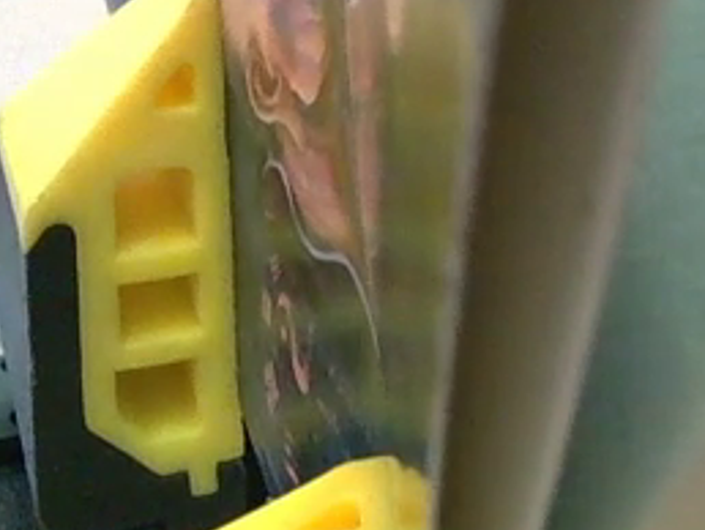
Tell me how far into the scene point (230,189) sits, measured from the camera. (Unit: metres) Return JSON.

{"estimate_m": 0.138}

How far into the scene is point (15,236), counting from the camera in metres? Return JSON.

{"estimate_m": 0.136}

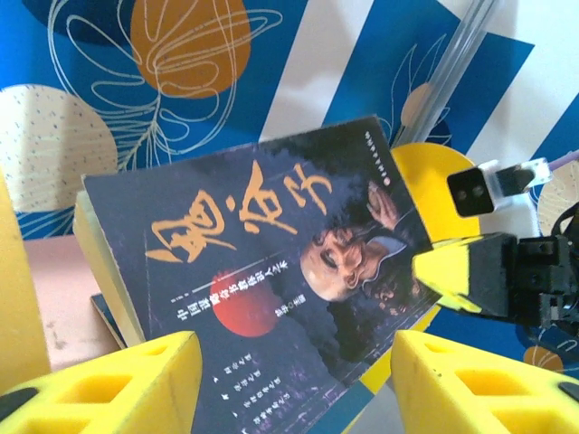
Tell me how far into the scene point (209,287) sits, measured from the camera. (Unit: metres) Return JSON.

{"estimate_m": 0.172}

How far into the scene is point (186,419), counting from the camera in metres? Return JSON.

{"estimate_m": 0.084}

